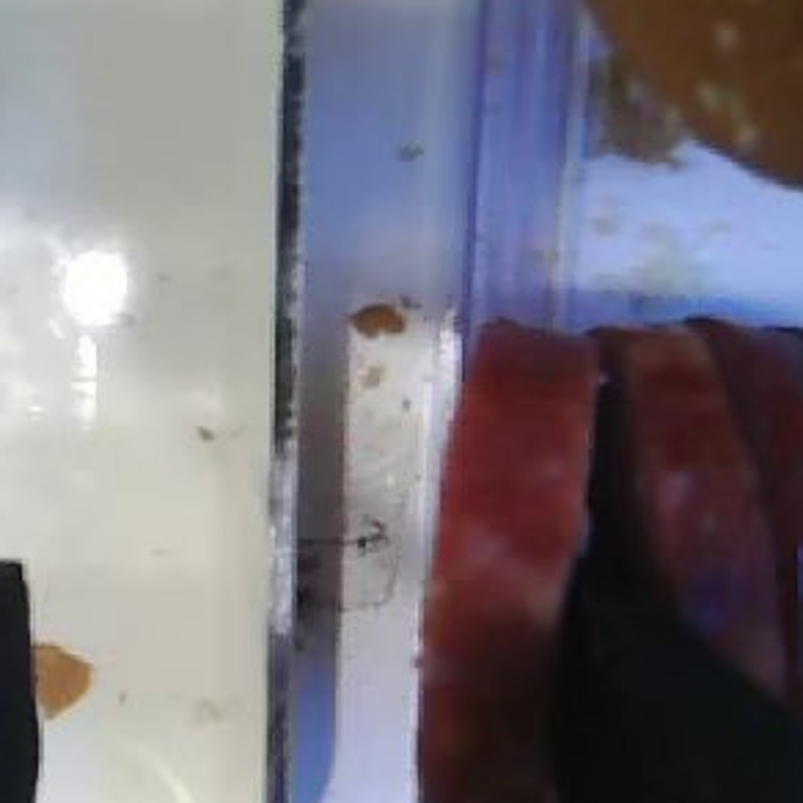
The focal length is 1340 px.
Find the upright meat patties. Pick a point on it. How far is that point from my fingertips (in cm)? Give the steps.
Where the fingertips would meet: pixel (296, 668), depth ≈ 11.9 cm
Upright meat patties: pixel (510, 617), depth ≈ 11.2 cm
Ahead = object depth − fingertip depth = 11.2 − 11.9 = -0.7 cm
Right of the fingertips ≈ 1.8 cm
Down from the fingertips ≈ -0.6 cm
Total distance = √(ahead² + right² + down²) = √((-0.7)² + 1.8² + (-0.6)²) = 2.0 cm
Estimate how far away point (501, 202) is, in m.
0.17
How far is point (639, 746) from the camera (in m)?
0.10
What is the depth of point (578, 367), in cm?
12.6
